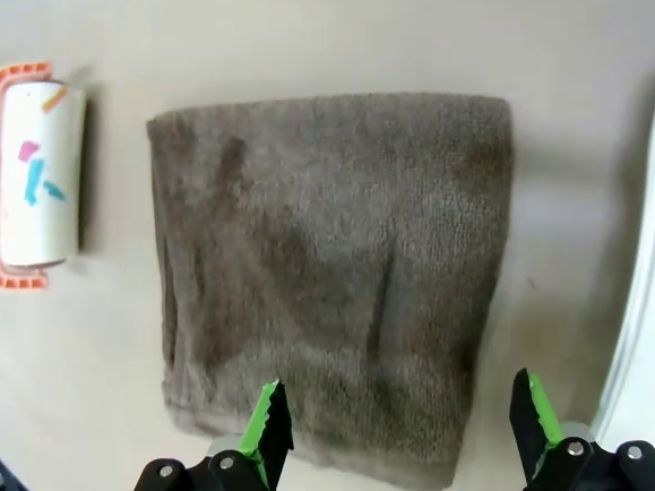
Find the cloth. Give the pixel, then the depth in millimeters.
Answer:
(335, 267), 158 millimeters

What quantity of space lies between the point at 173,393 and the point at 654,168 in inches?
8.78

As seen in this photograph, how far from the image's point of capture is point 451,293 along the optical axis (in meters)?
0.14

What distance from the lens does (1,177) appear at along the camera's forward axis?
17.6 centimetres

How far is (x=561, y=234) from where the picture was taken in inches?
5.28

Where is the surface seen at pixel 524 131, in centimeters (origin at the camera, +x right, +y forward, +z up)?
(7.2, 13.6, 4.2)

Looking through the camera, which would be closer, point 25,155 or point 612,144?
point 612,144

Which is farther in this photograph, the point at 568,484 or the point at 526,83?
the point at 526,83

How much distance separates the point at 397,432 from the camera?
0.15 m

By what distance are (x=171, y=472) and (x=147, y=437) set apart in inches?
7.04

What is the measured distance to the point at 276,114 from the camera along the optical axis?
162 mm

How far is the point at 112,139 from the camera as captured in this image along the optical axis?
0.704 ft

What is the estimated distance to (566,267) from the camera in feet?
0.44

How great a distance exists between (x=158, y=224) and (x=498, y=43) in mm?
172

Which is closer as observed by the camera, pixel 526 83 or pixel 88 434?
pixel 526 83

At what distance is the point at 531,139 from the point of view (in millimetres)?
135

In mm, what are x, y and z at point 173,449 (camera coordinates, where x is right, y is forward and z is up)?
(-94, 220, -125)

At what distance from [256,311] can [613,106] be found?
0.17 m
